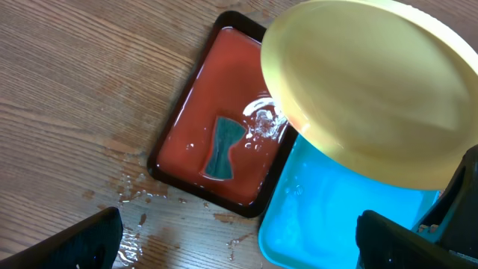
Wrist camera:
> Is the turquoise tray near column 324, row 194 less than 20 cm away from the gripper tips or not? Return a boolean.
False
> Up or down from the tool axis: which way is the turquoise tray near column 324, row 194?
Down
